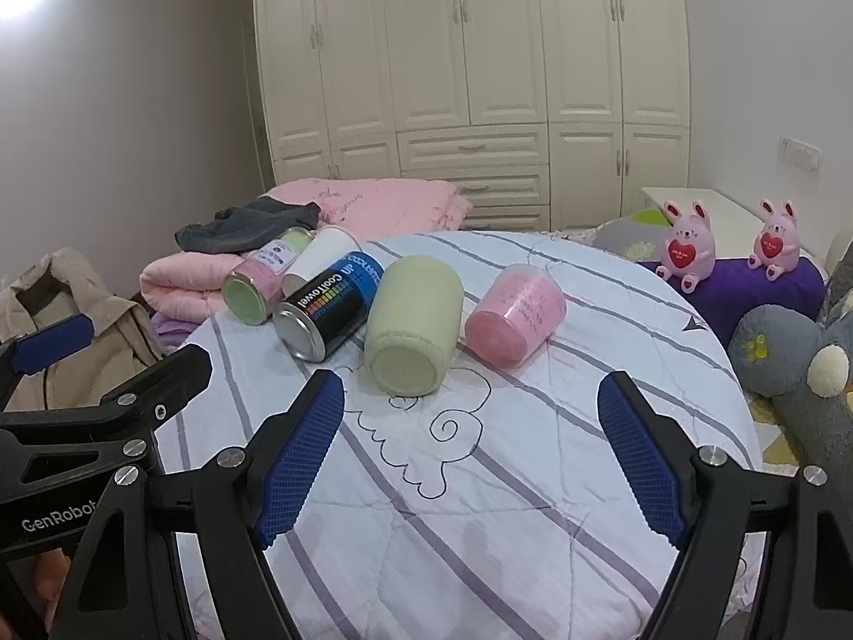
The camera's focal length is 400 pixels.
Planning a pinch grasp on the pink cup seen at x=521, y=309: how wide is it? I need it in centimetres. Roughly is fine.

6

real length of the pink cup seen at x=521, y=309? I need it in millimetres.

87

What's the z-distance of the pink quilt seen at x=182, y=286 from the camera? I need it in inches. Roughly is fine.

39

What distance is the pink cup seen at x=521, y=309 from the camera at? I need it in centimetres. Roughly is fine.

30

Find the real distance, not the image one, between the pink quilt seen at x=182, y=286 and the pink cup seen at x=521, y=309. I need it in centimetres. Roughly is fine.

114

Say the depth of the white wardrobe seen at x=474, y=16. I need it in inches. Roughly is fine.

67

